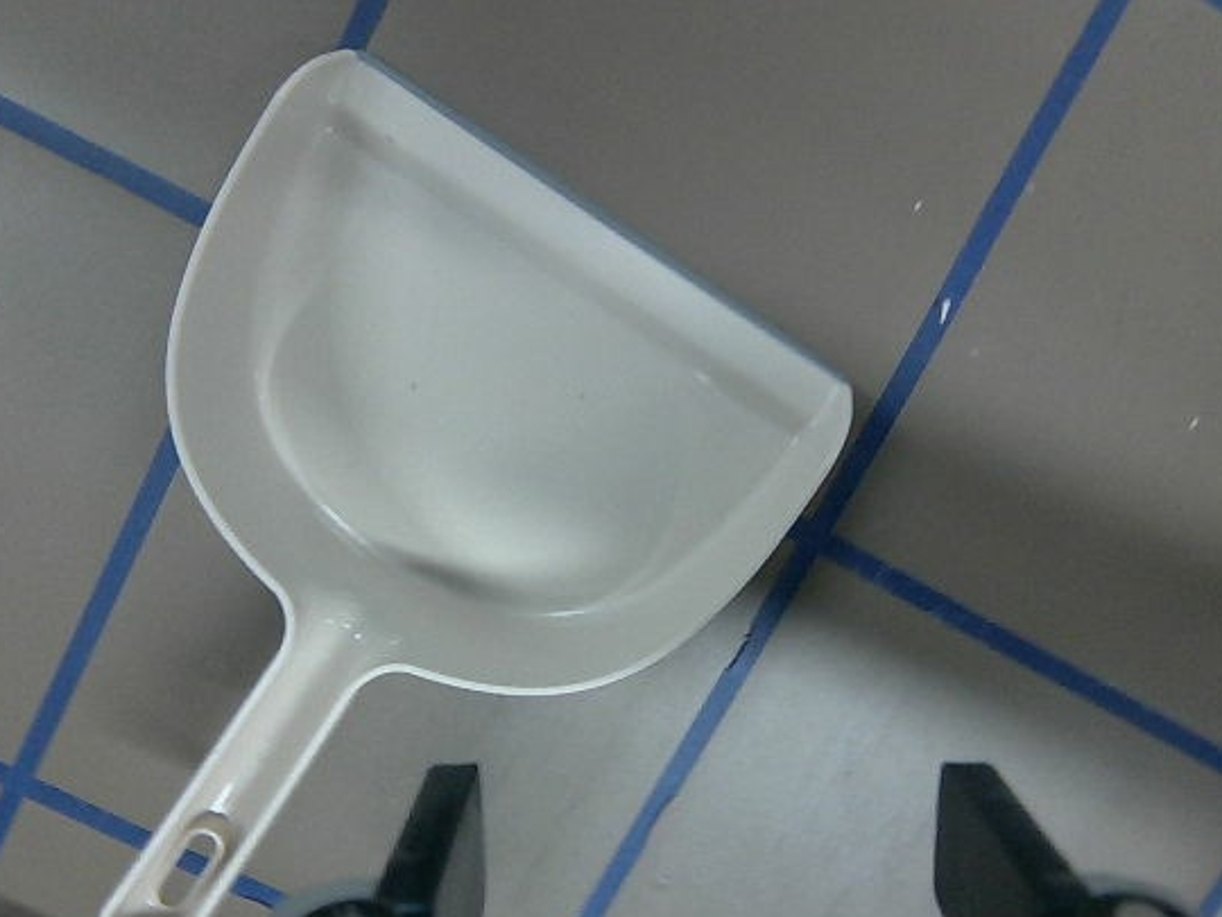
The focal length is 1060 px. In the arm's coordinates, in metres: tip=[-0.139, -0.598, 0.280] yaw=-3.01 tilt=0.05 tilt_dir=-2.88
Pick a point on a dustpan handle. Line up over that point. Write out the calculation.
Dustpan handle: at (270, 743)
Where the gripper would land: (652, 505)
Gap right in the image ≈ -0.130 m
Gap up in the image ≈ -0.065 m
Image right, in the arm's axes = (cos(yaw), sin(yaw)) = (cos(-3.01), sin(-3.01)) = (-0.991, -0.131)
Image up, in the arm's axes = (-sin(yaw), cos(yaw)) = (0.131, -0.991)
Move = gap right · image right + gap up · image up = -0.130 · (-0.991, -0.131) + (-0.065) · (0.131, -0.991) = (0.120, 0.081) m
Goal = tip + move = (-0.139, -0.598) + (0.120, 0.081) = (-0.019, -0.517) m
Length of the move = √(0.120² + 0.081²) = 0.145 m
Lined up before the move (within 0.02 m)? 0.145 ≥ 0.02, so no
